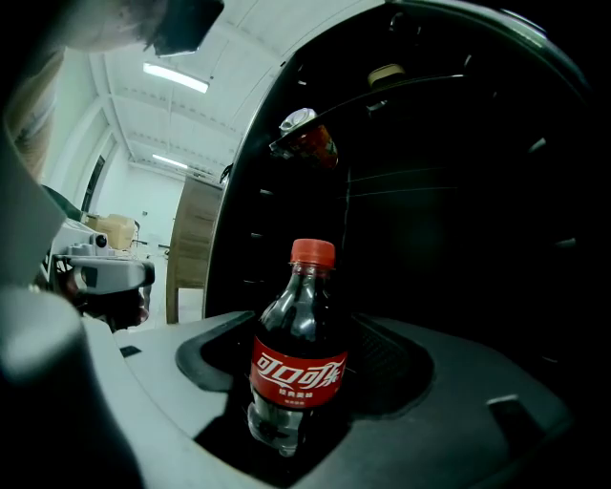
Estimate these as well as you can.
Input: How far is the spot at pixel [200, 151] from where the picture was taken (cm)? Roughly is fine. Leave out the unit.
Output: 290
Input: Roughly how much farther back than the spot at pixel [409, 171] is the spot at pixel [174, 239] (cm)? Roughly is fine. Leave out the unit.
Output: 27
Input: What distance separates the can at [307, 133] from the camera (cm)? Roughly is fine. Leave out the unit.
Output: 18
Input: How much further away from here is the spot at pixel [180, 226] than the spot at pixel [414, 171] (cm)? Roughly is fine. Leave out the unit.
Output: 30
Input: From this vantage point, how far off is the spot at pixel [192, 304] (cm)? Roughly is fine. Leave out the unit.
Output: 81
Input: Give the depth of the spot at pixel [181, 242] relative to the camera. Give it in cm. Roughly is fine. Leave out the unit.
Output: 57
